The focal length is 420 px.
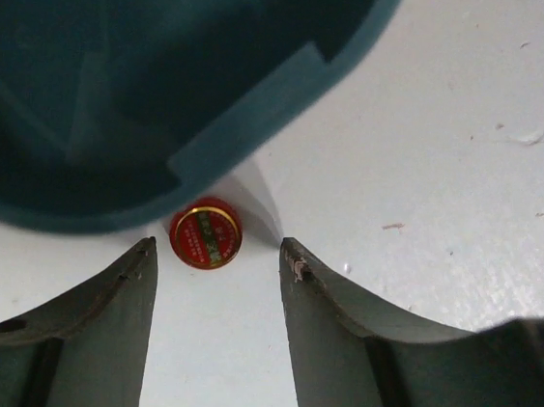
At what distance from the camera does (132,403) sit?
107 mm

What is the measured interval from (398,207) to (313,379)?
0.08 m

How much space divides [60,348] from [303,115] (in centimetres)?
10.8

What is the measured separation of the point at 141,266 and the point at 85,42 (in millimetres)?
74

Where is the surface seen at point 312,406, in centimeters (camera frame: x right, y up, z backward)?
(0.9, -4.8, -10.1)

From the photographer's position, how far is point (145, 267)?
0.394 ft

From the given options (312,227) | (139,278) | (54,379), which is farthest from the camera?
(312,227)

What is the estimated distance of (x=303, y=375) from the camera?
0.11 meters

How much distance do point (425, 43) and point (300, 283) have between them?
0.09m

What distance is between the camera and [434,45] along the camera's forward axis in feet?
0.47

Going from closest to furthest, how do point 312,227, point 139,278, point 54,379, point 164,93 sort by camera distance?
point 54,379 < point 139,278 < point 164,93 < point 312,227

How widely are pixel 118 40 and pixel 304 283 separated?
9.4 cm

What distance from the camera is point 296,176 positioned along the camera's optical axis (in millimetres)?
149

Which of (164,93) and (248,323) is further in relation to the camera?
(248,323)

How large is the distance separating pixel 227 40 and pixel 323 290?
0.278 ft

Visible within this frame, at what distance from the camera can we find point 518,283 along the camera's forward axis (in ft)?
0.56

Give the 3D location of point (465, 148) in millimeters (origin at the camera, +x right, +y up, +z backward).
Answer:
(67, 19, -153)

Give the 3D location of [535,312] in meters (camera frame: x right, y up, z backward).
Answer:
(0.102, -0.043, -0.176)

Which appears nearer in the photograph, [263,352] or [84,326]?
[84,326]

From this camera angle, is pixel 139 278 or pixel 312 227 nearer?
pixel 139 278

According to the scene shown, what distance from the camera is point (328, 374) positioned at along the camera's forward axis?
0.09 metres

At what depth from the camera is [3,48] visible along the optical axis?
122mm

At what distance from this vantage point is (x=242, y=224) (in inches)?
5.91
